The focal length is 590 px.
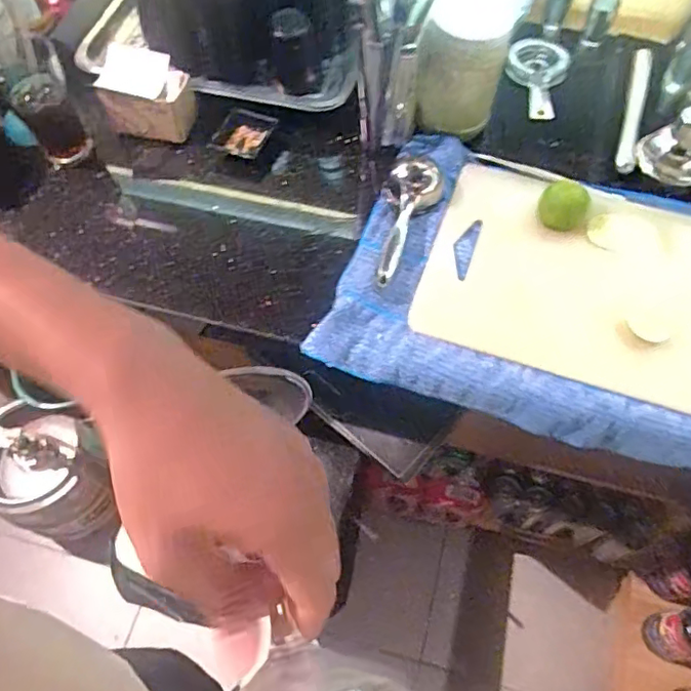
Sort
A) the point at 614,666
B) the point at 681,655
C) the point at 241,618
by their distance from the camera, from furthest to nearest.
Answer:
1. the point at 614,666
2. the point at 681,655
3. the point at 241,618

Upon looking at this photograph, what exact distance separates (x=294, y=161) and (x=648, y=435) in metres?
0.554

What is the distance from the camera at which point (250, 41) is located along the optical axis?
0.762 metres

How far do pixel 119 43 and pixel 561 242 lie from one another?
63.2 centimetres

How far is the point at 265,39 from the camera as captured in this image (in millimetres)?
755

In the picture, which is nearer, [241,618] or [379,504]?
[241,618]

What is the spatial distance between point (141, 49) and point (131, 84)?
2.62 inches

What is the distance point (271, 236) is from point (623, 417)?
0.738 m

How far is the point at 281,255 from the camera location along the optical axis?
3.764 ft

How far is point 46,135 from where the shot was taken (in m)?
0.764

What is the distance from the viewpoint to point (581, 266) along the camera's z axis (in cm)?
68.0

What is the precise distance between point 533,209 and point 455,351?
20.1 cm

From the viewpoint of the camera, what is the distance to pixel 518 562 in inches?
52.44

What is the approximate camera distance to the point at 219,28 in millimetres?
768

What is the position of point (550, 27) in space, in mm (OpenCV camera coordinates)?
(276, -429, 797)

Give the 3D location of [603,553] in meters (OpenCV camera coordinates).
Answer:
(0.503, 0.405, 1.153)

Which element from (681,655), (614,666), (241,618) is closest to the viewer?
(241,618)

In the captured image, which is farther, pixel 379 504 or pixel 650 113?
pixel 379 504

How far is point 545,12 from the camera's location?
0.785 metres

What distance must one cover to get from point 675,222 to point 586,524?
2.147ft

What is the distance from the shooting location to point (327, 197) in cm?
107.3

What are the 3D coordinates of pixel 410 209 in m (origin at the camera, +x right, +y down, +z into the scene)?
(0.075, -0.156, 0.680)

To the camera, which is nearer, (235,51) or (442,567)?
(235,51)
